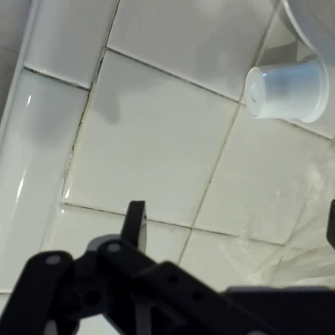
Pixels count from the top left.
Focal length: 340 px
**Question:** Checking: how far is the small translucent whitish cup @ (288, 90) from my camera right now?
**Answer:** approx. 236 mm

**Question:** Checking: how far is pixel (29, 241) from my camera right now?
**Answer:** approx. 239 mm

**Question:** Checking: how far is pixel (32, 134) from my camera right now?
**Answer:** approx. 219 mm

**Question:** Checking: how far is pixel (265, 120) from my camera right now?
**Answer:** approx. 281 mm

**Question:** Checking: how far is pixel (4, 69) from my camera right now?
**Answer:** approx. 1024 mm

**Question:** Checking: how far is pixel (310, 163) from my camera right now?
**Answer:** approx. 313 mm

